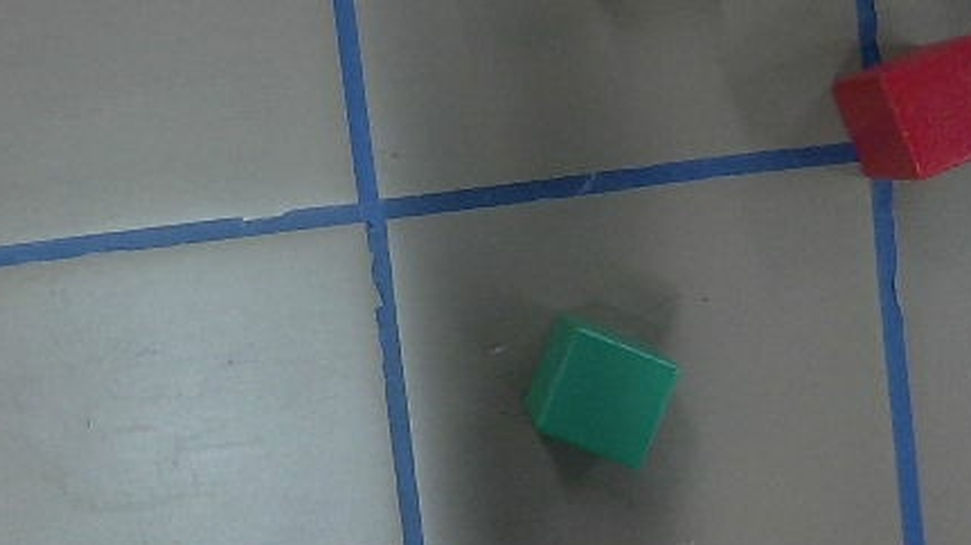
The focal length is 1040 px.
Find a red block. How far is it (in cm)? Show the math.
Pixel: (924, 113)
Endpoints: (906, 55), (950, 167)
Apparent size = √((950 - 906)² + (167 - 55)²) = 120 px
True size ≈ 5.1 cm
Depth = focal length × true size / apparent size = 1040 × 5.1 / 120 = 44.2 cm
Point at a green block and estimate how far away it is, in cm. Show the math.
Pixel: (600, 397)
Endpoints: (579, 443), (622, 341)
Apparent size = √((622 - 579)² + (443 - 341)²) = 111 px
True size ≈ 4.8 cm
Depth = focal length × true size / apparent size = 1040 × 4.8 / 111 = 45.0 cm
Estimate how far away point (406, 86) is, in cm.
49.8
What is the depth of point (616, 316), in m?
0.501
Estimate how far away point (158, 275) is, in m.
0.507
